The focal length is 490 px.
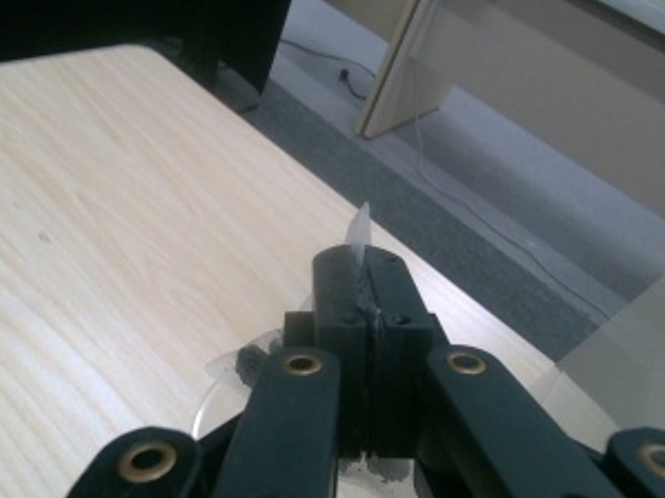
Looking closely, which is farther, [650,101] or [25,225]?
[650,101]

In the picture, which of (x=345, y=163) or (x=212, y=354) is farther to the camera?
(x=345, y=163)

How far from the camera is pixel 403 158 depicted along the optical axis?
5.428ft

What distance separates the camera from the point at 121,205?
1.043 ft

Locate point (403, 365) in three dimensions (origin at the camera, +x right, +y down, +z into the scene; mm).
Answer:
(12, 20, 82)

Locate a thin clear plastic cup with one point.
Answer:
(361, 232)

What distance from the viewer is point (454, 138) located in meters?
1.850

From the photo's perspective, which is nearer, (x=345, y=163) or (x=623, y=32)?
(x=623, y=32)

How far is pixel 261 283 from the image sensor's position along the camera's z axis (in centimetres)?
31.1

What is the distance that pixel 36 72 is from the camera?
1.266 feet

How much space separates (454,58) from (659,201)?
64.4 cm

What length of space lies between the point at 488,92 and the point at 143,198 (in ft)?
4.058

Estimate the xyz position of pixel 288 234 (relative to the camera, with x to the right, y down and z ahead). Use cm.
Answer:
(-3.2, -1.0, 34.9)

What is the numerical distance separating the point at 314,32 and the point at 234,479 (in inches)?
85.72

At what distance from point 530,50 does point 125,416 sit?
4.326 ft

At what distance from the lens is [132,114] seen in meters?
0.386

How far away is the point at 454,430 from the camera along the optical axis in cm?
6.4

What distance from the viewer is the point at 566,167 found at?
6.446 feet
